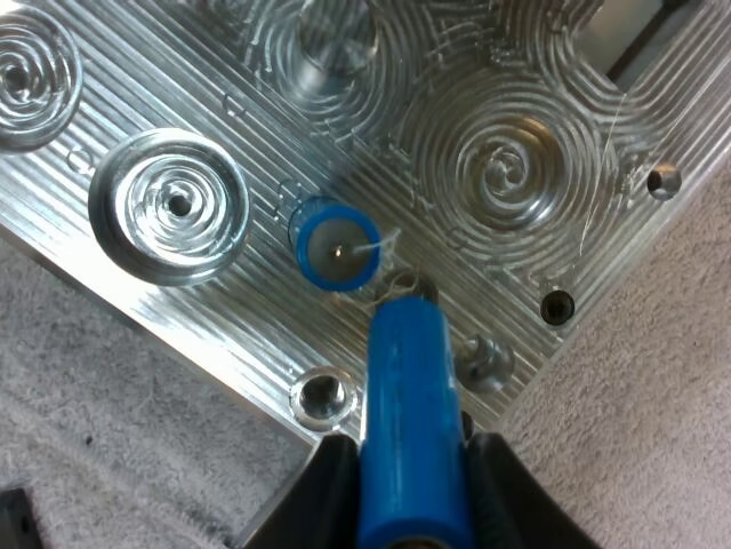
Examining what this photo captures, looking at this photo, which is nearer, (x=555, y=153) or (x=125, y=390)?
(x=555, y=153)

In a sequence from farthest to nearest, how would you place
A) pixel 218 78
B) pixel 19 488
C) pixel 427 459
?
pixel 19 488 → pixel 218 78 → pixel 427 459

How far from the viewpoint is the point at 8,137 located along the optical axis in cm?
17.5

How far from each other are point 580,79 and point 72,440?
0.675 ft

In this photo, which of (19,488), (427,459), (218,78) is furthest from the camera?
(19,488)

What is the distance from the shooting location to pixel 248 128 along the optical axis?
0.619ft

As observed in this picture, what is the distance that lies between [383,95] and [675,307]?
15.8cm

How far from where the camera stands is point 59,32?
17.4cm

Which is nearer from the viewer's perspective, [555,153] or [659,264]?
[555,153]

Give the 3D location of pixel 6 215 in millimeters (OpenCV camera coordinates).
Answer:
(-93, -18, 177)

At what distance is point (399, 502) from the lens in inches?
3.75

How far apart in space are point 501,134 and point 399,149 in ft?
0.098

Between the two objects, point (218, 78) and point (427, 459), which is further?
point (218, 78)

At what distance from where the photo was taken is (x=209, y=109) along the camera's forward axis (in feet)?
0.608

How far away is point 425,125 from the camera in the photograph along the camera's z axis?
0.193 m

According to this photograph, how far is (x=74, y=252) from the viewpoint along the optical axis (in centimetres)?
18.3

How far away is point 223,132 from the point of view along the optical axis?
0.187 meters

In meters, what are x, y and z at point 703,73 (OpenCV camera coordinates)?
(0.095, -0.061, 0.203)

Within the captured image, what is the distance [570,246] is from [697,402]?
0.126m

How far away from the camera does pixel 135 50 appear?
17.8 cm

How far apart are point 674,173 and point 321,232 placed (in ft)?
0.392

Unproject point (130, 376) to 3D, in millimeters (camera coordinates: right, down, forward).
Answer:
(-86, 33, 249)

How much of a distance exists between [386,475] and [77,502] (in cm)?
19.2
